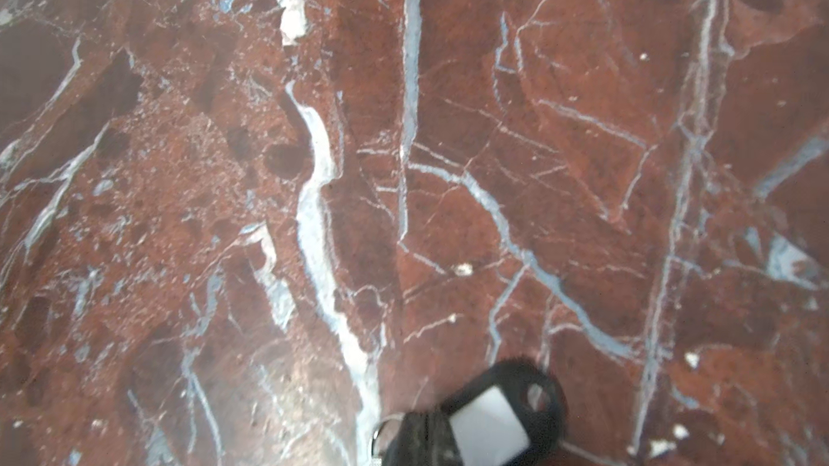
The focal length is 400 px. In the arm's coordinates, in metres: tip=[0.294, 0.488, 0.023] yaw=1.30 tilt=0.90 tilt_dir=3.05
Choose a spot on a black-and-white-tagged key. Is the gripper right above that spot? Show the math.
Black-and-white-tagged key: pixel (498, 430)
Going straight down, the gripper lands at: (424, 427)
Error right in the picture ≈ 0.019 m
Error up in the picture ≈ 0.000 m
Picture right, in the arm's axes = (cos(yaw), sin(yaw)) = (cos(1.30), sin(1.30)) = (0.267, 0.964)
Picture up, in the arm's axes = (-sin(yaw), cos(yaw)) = (-0.964, 0.267)
Move = error right × picture right + error up × picture up = 0.019 × (0.267, 0.964) + 0.000 × (-0.964, 0.267) = (0.005, 0.018) m
New position = tip + move = (0.294, 0.488) + (0.005, 0.018) = (0.299, 0.506) m
Length of the move = √(0.005² + 0.018²) = 0.019 m
Lined up (within 0.02 m)? 0.019 < 0.02, so yes
